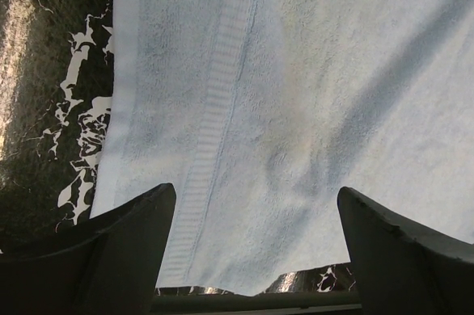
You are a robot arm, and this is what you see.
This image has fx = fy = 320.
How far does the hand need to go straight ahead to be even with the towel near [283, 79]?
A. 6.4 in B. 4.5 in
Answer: B. 4.5 in
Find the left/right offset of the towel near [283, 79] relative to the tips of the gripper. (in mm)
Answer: right by 19 mm
